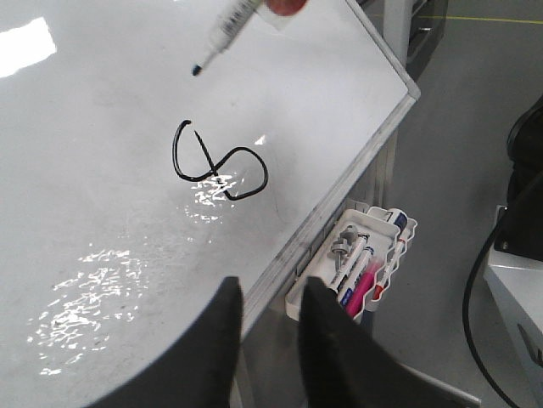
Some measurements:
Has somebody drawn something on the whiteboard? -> Yes, there is a looping black line on it.
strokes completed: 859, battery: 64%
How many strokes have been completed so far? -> 859 strokes
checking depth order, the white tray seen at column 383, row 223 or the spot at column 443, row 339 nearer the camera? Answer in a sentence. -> The white tray seen at column 383, row 223 is in front.
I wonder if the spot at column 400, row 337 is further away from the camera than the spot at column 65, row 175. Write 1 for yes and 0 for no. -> 1
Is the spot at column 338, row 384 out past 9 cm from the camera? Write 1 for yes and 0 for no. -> 0
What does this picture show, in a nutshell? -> It shows a robot gripper's view of a whiteboard with a black squiggle on it, next to a white holder full of markers.
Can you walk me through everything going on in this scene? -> A large whiteboard with a curvy black line drawn on it fills much of the view, and a blurry white pen-like object with a dark tip and something red behind it hovers above the drawing. Beside the board's edge is a white holder filled with markers and other items, with a gray floor beyond it. Dark gripper fingers show at the bottom, and a black cable hangs on the right.
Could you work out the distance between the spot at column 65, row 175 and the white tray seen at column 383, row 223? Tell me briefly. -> About 45.7 cm, straight-line.
